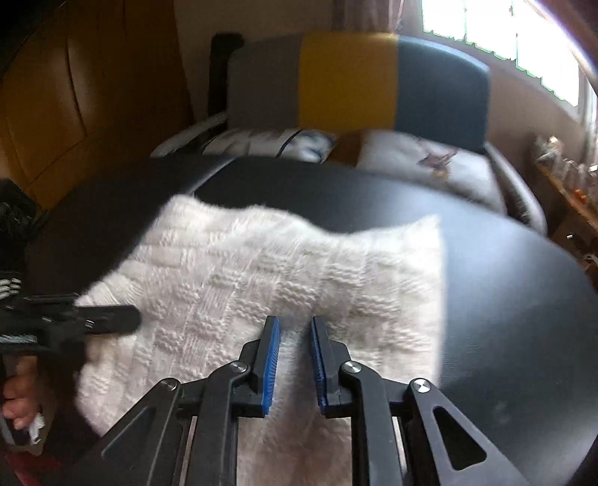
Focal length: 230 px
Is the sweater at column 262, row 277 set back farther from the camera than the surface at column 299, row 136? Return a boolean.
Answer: False
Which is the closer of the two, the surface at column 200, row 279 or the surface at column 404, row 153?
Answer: The surface at column 200, row 279.
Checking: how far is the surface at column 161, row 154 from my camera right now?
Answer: 68.4 centimetres.
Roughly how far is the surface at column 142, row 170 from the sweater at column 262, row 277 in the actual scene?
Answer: 60.4 centimetres.
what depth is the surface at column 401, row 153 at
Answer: 57.4 centimetres.
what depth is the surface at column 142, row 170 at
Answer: 51.0 centimetres.
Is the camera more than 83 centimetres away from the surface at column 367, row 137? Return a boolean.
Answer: False
